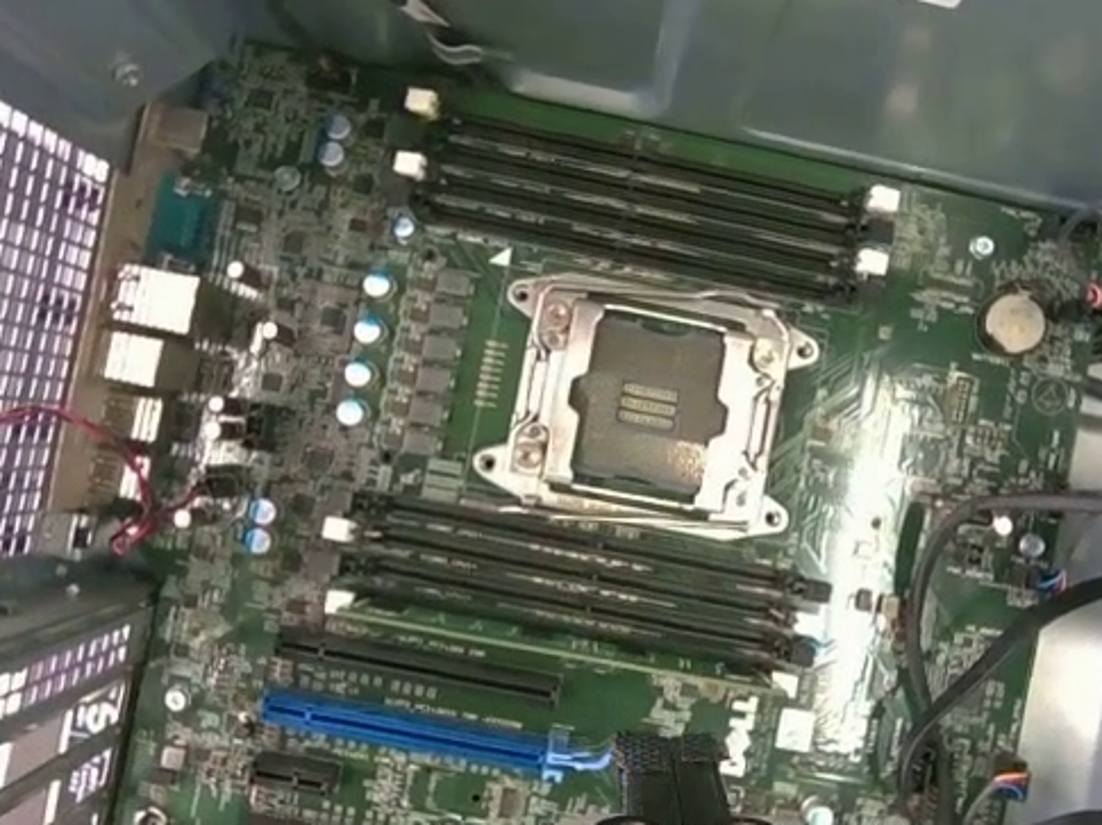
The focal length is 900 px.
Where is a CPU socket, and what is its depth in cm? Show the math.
Location: (650, 389)
Edge pixels: (518, 384), (773, 427)
Size in the image = √((773 - 518)² + (427 - 384)²) = 259 px
Real size ≈ 8.4 cm
Distance from the camera = focal length · real size / size in the image = 900 · 8.4 / 259 = 29.2 cm
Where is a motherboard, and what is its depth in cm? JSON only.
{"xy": [569, 421], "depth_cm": 28.7}
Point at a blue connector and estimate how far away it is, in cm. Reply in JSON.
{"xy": [428, 735], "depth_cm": 28.4}
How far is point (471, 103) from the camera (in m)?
0.293
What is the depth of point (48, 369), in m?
0.243
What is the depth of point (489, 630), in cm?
28.8
